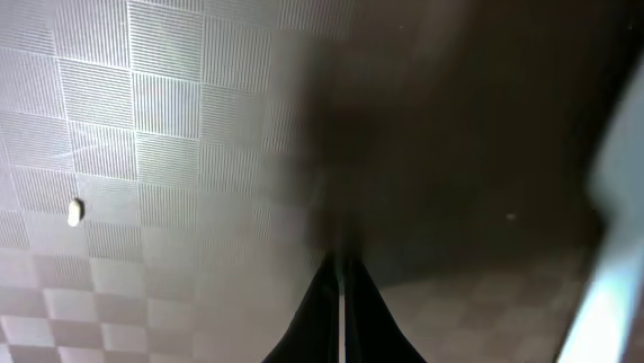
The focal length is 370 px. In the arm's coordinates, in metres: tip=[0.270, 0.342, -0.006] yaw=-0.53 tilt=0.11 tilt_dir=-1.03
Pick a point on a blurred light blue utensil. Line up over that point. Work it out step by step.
Blurred light blue utensil: pixel (642, 171)
Going straight down, the gripper lands at: (339, 292)
Offset right in the picture ~ 0.071 m
Offset up in the picture ~ 0.033 m
Picture right, in the arm's axes = (cos(yaw), sin(yaw)) = (cos(-0.53), sin(-0.53)) = (0.863, -0.506)
Picture up, in the arm's axes = (-sin(yaw), cos(yaw)) = (0.506, 0.863)
Move = offset right * picture right + offset up * picture up = 0.071 * (0.863, -0.506) + 0.033 * (0.506, 0.863) = (0.078, -0.007) m
Target = tip + move = (0.270, 0.342) + (0.078, -0.007) = (0.348, 0.335) m
Distance to move = sqrt(0.078**2 + (-0.007)**2) = 0.078 m
Lined up before moving (within 0.02 m)? 0.078 >= 0.02, so no
